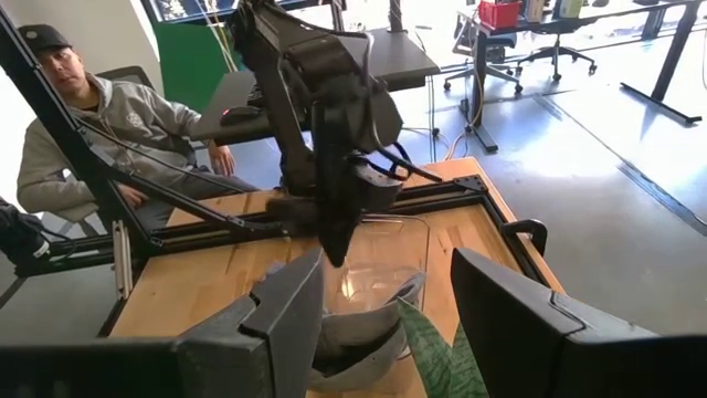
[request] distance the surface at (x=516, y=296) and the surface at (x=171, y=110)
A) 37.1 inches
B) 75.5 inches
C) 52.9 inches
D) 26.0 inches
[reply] B)
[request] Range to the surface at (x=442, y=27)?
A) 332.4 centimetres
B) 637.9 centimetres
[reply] A)
